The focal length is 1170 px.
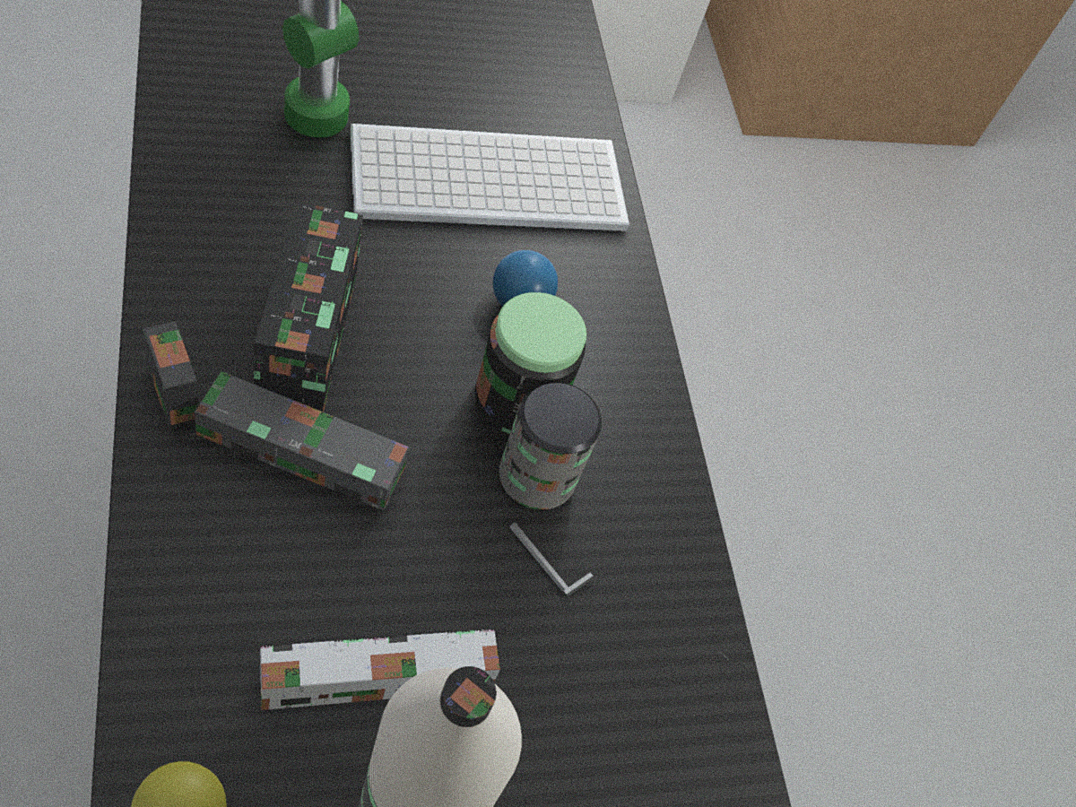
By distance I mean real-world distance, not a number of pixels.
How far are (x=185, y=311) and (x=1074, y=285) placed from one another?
210.8cm

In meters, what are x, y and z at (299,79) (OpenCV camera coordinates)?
(-0.255, -0.347, 1.256)

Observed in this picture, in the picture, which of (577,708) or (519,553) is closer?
(577,708)

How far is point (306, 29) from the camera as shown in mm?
1178

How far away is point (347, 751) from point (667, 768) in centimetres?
26.5

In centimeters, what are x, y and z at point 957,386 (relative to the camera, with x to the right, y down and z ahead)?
(83.9, -3.5, 234.7)

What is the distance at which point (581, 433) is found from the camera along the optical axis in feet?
3.317

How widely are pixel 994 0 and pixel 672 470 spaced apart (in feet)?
5.716

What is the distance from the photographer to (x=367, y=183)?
4.093 ft

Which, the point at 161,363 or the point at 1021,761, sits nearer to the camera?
the point at 161,363

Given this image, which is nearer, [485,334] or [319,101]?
[485,334]

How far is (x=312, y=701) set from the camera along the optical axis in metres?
0.938

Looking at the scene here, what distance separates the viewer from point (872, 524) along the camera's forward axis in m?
2.120

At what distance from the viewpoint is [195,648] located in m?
0.953

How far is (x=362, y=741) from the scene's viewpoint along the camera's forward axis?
0.939m

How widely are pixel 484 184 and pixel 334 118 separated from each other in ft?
0.581

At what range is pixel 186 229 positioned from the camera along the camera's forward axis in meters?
1.188
